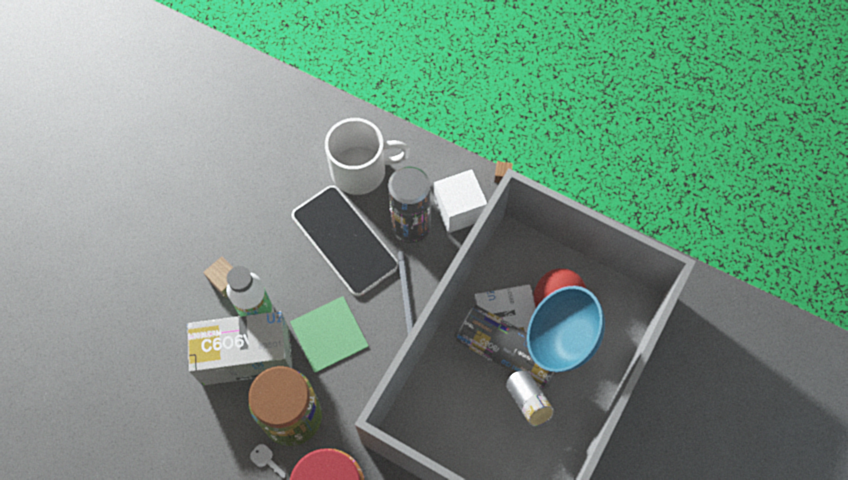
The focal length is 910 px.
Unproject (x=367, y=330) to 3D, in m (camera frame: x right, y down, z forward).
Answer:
(-0.075, 0.121, 1.210)

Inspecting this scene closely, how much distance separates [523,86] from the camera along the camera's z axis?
7.831 ft

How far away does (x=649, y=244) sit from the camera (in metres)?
1.127

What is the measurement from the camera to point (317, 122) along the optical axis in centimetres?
133.6

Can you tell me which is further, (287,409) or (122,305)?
(122,305)

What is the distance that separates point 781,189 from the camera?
2.265m

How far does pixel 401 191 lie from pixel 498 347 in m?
0.229

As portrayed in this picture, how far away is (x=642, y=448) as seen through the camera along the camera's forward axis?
1.148m

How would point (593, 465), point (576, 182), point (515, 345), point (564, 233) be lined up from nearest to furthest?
point (593, 465), point (515, 345), point (564, 233), point (576, 182)

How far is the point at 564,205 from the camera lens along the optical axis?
115.6 cm

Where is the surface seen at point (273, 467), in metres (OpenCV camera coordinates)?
(-0.189, 0.285, 1.138)

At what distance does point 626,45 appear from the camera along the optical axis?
243.6 centimetres

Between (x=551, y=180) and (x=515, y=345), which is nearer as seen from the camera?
(x=515, y=345)

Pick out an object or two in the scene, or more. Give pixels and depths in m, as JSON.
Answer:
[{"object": "bowl", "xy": [566, 329], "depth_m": 1.123}, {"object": "tile", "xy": [329, 334], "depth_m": 1.205}]

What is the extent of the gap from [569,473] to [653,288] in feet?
0.901

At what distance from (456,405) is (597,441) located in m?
0.197

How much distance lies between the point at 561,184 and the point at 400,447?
4.430 ft

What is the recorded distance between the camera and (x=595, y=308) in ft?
3.590
